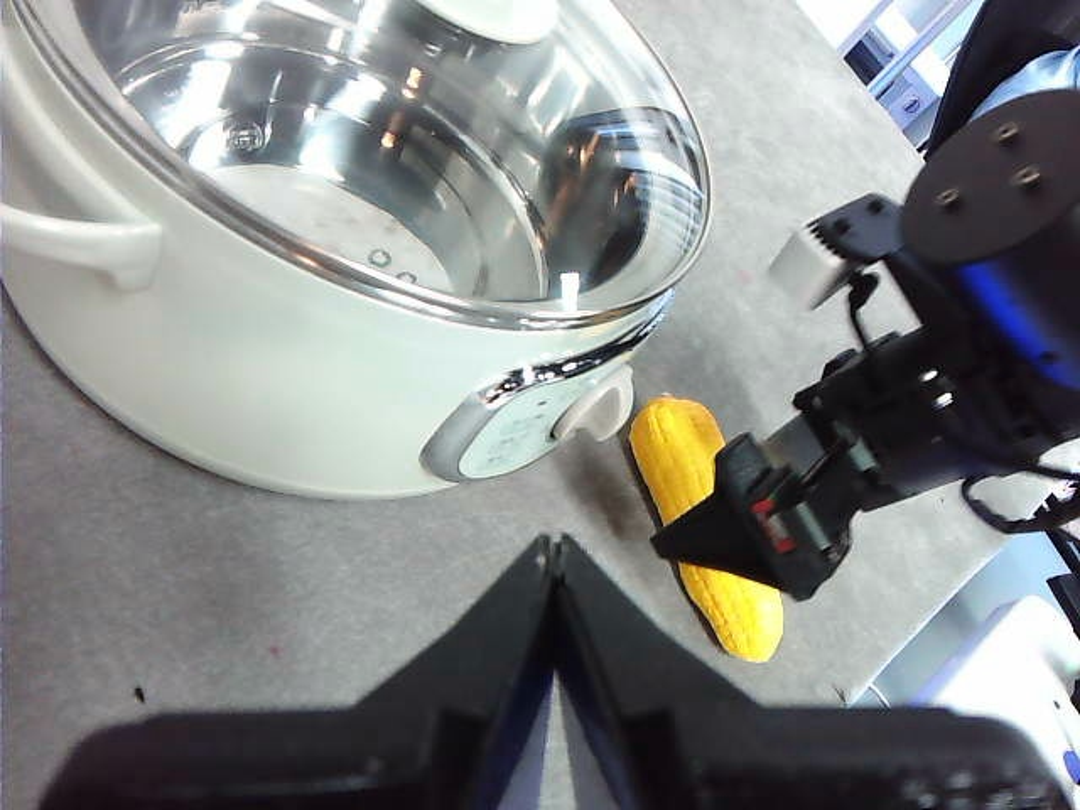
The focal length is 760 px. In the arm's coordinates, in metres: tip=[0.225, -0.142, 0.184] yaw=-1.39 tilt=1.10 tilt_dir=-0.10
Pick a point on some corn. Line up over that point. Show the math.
Corn: at (677, 439)
Where the gripper would land: (304, 781)
Offset right in the picture ≈ 0.146 m
Offset up in the picture ≈ 0.163 m
Picture right, in the arm's axes = (cos(yaw), sin(yaw)) = (cos(-1.39), sin(-1.39)) = (0.180, -0.984)
Picture up, in the arm's axes = (-sin(yaw), cos(yaw)) = (0.984, 0.180)
Move = offset right * picture right + offset up * picture up = 0.146 * (0.180, -0.984) + 0.163 * (0.984, 0.180) = (0.187, -0.114) m
New position = tip + move = (0.225, -0.142) + (0.187, -0.114) = (0.412, -0.256) m
Length of the move = sqrt(0.187^2 + (-0.114)^2) = 0.219 m
Already lined up (within 0.02 m)? 0.219 >= 0.02, so no
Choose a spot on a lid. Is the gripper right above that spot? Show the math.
Lid: at (456, 172)
Where the gripper would land: (304, 781)
Offset right in the picture ≈ 0.010 m
Offset up in the picture ≈ 0.274 m
Picture right, in the arm's axes = (cos(yaw), sin(yaw)) = (cos(-1.39), sin(-1.39)) = (0.180, -0.984)
Picture up, in the arm's axes = (-sin(yaw), cos(yaw)) = (0.984, 0.180)
Move = offset right * picture right + offset up * picture up = 0.010 * (0.180, -0.984) + 0.274 * (0.984, 0.180) = (0.271, 0.039) m
New position = tip + move = (0.225, -0.142) + (0.271, 0.039) = (0.496, -0.103) m
Length of the move = sqrt(0.271^2 + 0.039^2) = 0.274 m
Lined up (within 0.02 m)? 0.274 >= 0.02, so no
